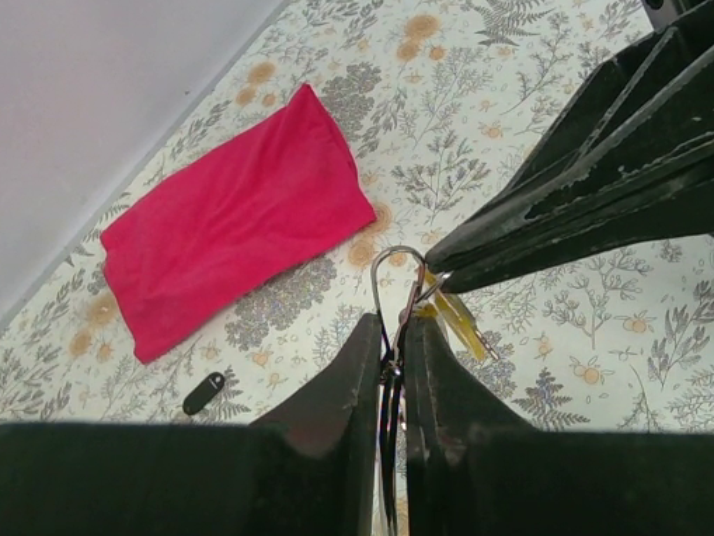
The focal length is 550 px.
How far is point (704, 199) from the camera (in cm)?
10.0
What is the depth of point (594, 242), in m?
0.111
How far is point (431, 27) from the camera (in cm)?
67.8
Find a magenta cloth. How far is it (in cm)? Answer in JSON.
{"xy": [272, 197], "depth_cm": 59.4}
